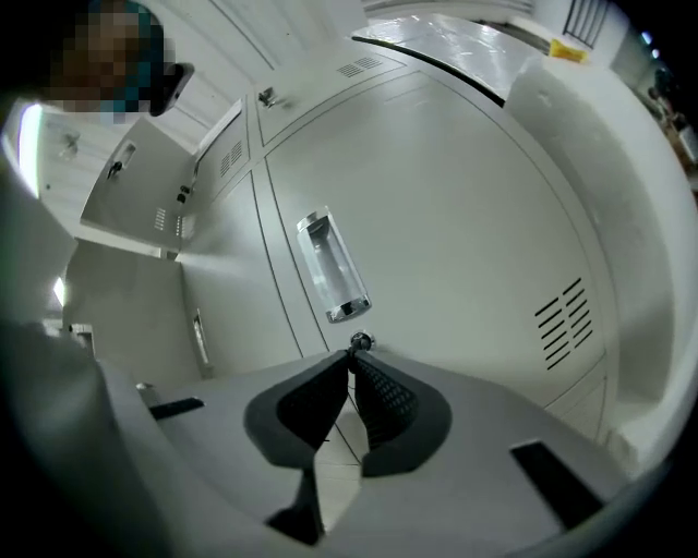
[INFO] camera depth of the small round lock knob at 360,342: 5.2 inches
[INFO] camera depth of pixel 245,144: 9.1 inches
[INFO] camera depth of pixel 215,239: 8.9 inches
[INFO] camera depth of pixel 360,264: 5.6 inches
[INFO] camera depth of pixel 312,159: 6.7 inches
